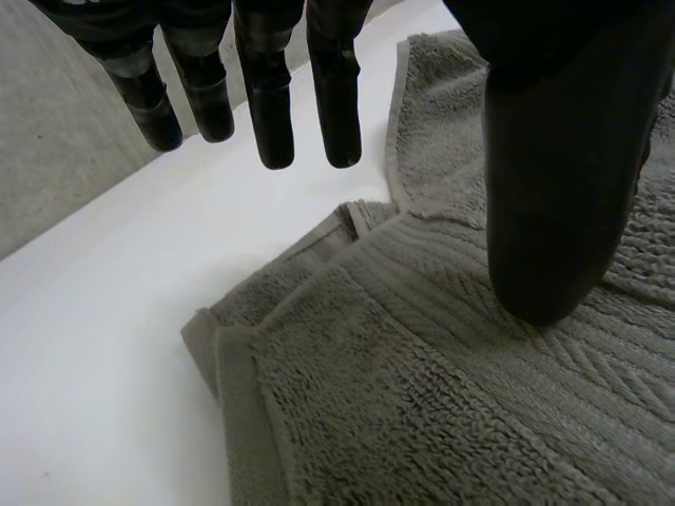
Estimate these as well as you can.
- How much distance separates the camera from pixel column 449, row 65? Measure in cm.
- Maybe 23.9 cm.
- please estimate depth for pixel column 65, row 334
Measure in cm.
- Its depth is about 27.8 cm.
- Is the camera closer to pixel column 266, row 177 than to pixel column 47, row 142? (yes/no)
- Yes.
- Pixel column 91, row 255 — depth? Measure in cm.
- The depth is 37.2 cm.
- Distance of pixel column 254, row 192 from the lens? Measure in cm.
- Around 34.9 cm.
